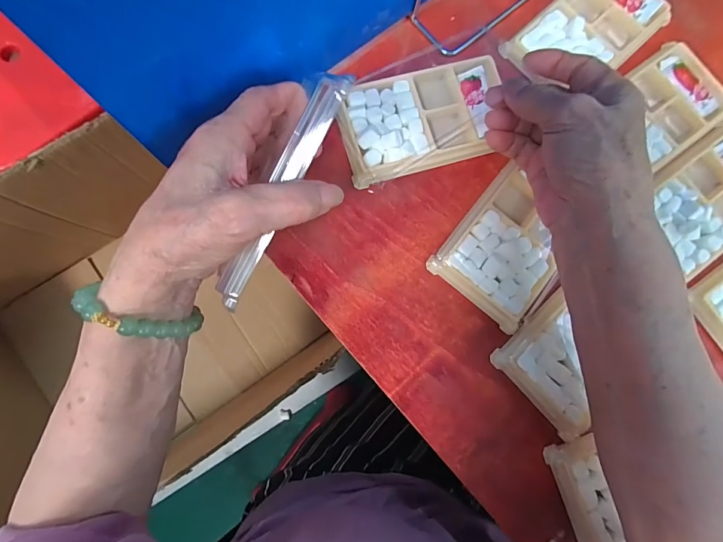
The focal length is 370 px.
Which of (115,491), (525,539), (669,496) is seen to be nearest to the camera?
(669,496)

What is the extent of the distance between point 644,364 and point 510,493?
135 mm

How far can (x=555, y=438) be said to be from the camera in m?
0.266

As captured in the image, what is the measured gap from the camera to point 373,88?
28.4cm

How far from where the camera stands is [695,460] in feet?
0.559

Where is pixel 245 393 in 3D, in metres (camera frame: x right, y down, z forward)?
(-0.190, 0.200, 0.607)

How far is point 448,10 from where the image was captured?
31.0 cm

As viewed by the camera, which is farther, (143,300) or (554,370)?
(554,370)

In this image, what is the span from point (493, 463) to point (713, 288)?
0.213 m

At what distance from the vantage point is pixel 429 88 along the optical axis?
0.298 m

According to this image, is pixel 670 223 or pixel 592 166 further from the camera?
pixel 670 223

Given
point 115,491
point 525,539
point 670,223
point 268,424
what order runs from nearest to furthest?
point 115,491, point 525,539, point 670,223, point 268,424

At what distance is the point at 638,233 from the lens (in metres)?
0.183

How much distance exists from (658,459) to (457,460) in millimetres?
117

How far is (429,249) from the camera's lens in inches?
11.01

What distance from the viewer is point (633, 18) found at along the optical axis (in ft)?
1.009

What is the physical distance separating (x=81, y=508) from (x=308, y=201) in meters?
0.226

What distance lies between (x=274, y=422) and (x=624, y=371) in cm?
52.0

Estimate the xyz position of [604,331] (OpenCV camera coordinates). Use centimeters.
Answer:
(13.2, 3.3, 20.2)

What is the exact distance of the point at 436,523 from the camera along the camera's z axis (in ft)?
1.068

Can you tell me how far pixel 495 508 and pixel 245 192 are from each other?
0.857 feet

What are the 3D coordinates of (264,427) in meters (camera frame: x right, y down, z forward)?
(-0.154, 0.249, 0.591)

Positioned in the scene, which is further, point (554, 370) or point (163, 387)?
point (554, 370)
